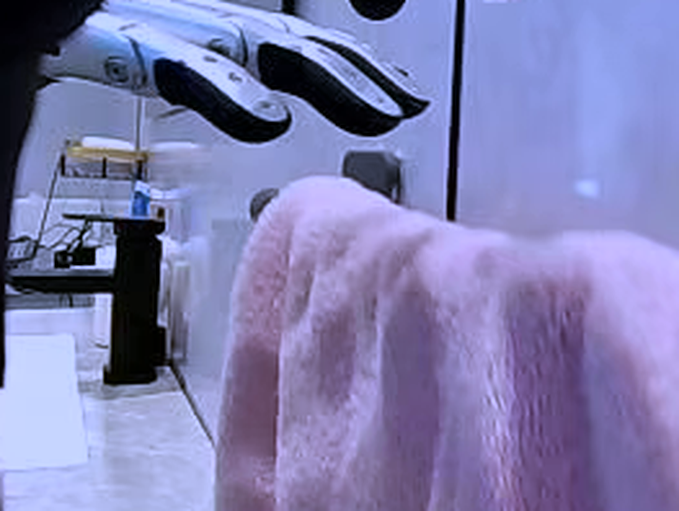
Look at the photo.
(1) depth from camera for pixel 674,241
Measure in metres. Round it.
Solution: 0.31 meters
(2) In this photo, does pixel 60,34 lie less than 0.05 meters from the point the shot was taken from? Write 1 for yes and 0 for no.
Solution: 0
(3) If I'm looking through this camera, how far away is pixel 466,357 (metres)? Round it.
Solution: 0.12 meters
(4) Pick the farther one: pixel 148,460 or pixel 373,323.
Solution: pixel 148,460
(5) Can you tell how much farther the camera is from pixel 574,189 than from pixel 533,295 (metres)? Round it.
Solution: 0.26 meters
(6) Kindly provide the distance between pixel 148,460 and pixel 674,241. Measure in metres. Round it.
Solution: 0.46 meters
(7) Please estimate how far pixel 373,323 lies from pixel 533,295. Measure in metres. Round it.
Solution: 0.05 meters
